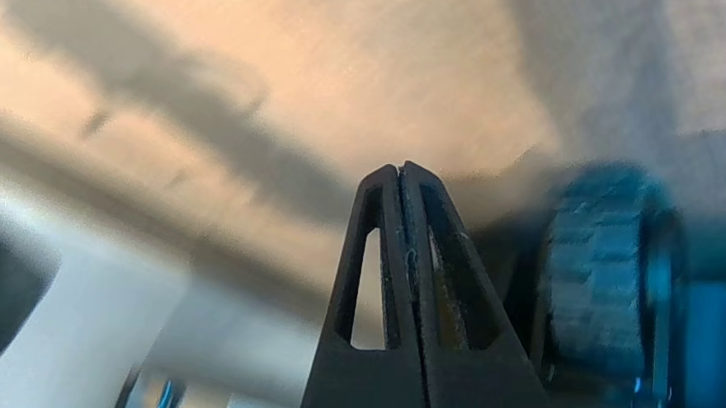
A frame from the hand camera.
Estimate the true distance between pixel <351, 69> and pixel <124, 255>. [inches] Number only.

20.3

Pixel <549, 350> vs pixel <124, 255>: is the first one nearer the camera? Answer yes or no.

Yes.

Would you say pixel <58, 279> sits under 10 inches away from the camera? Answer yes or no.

No.

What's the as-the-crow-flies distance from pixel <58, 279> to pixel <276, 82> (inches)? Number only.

17.8

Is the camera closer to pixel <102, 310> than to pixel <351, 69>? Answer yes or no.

No.

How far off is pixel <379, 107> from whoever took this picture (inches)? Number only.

14.9

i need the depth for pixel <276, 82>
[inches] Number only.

15.1

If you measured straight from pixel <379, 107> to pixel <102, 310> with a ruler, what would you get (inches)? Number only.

20.6

